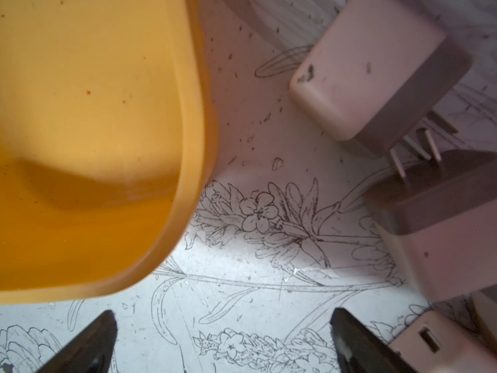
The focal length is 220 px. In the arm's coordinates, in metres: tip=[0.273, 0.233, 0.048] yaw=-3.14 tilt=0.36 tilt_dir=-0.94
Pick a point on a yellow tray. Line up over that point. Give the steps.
Yellow tray: pixel (63, 126)
Going straight down, the gripper lands at: (240, 275)
Offset right in the picture ≈ -0.110 m
Offset up in the picture ≈ 0.081 m
Picture right, in the arm's axes = (cos(yaw), sin(yaw)) = (cos(-3.14), sin(-3.14)) = (-1.000, -0.002)
Picture up, in the arm's axes = (-sin(yaw), cos(yaw)) = (0.002, -1.000)
Move = offset right × picture right + offset up × picture up = -0.110 × (-1.000, -0.002) + 0.081 × (0.002, -1.000) = (0.110, -0.081) m
Goal = tip + move = (0.273, 0.233) + (0.110, -0.081) = (0.383, 0.152) m
Distance to move = √(0.110² + (-0.081)²) = 0.137 m
Already lined up (within 0.02 m)? 0.137 ≥ 0.02, so no
